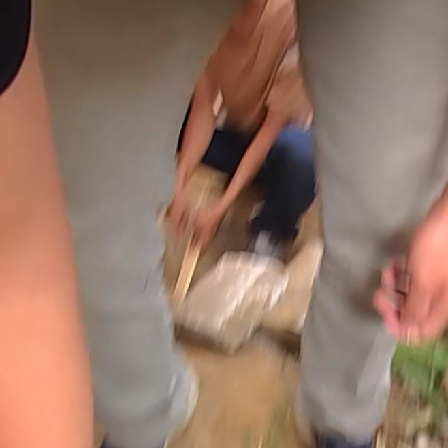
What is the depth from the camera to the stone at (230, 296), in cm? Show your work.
Opposite edges: (272, 258), (195, 337)
Physical span parallel to the image plane ~ 25.0 cm
Span in the image = sqrt((272 - 195)**2 + (337 - 258)**2) = 110 px
Focal length ~ 510 px
Distance from the camera = focal length * physical span / span in the image = 510 * 25.0 / 110 = 115.9 cm
